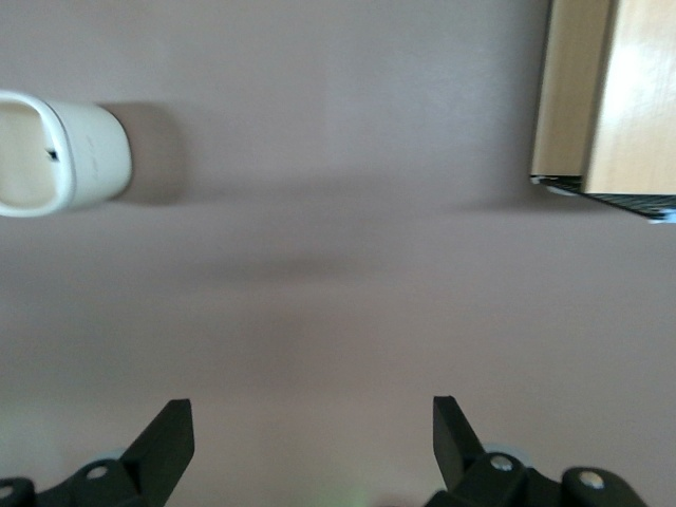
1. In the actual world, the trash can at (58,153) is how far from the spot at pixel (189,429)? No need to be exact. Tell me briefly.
Around 16 inches, point to point.
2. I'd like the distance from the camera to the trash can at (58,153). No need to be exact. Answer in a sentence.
I'd say 17 inches.
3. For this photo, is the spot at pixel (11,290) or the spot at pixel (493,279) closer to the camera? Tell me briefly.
the spot at pixel (493,279)
